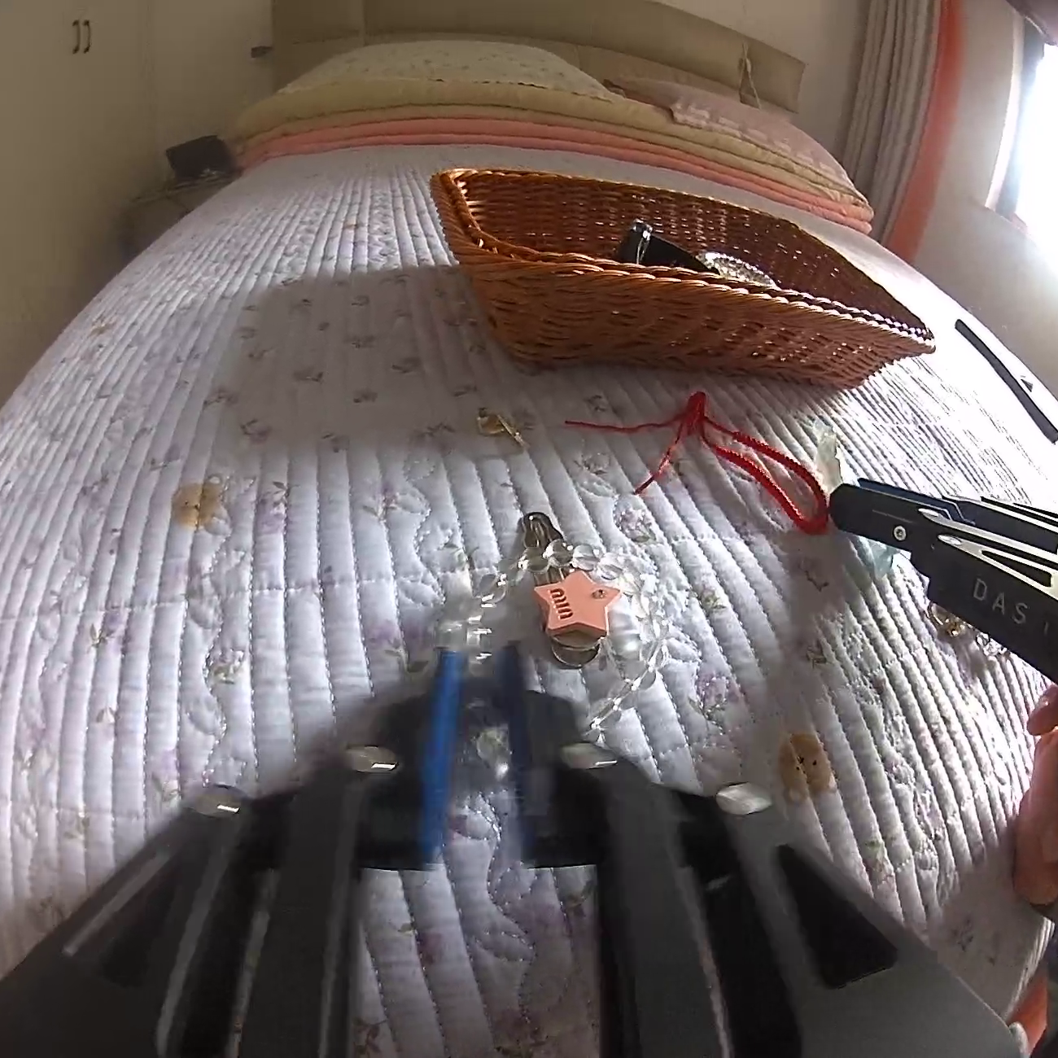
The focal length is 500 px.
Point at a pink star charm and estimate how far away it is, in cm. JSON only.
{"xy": [574, 604], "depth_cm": 12.8}
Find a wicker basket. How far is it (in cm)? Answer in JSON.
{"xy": [651, 310], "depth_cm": 17.7}
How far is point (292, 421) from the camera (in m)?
0.18
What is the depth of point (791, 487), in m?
0.18
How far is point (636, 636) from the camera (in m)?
0.13
